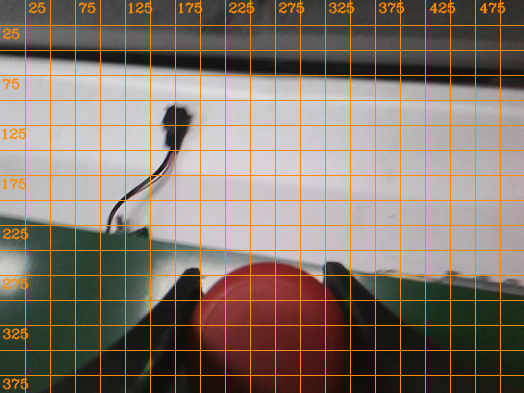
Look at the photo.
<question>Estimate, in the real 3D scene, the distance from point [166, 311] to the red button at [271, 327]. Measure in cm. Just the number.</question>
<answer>2.3</answer>
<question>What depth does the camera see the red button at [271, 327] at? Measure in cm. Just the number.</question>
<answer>8.4</answer>
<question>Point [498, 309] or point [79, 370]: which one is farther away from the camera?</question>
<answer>point [498, 309]</answer>
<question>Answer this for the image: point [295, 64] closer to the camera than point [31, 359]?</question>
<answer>Nope.</answer>
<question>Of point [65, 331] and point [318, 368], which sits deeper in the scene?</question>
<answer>point [65, 331]</answer>
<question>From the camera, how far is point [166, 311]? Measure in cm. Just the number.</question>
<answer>8.7</answer>
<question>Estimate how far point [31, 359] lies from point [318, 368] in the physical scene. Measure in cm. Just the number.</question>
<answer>22.6</answer>
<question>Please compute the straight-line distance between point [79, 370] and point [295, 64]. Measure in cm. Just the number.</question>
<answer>33.5</answer>
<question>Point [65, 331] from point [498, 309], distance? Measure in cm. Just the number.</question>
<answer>23.7</answer>
